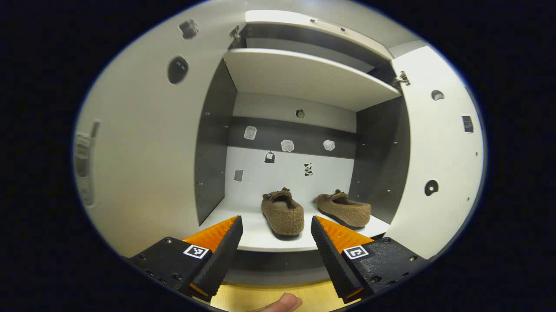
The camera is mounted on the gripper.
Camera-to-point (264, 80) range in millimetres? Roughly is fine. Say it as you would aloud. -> Three hundred fifty millimetres.
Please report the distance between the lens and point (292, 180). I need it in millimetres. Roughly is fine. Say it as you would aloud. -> Four hundred seventy millimetres.
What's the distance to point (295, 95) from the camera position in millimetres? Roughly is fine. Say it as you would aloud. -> Four hundred thirty-five millimetres.
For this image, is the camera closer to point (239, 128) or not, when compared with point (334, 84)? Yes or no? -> No.
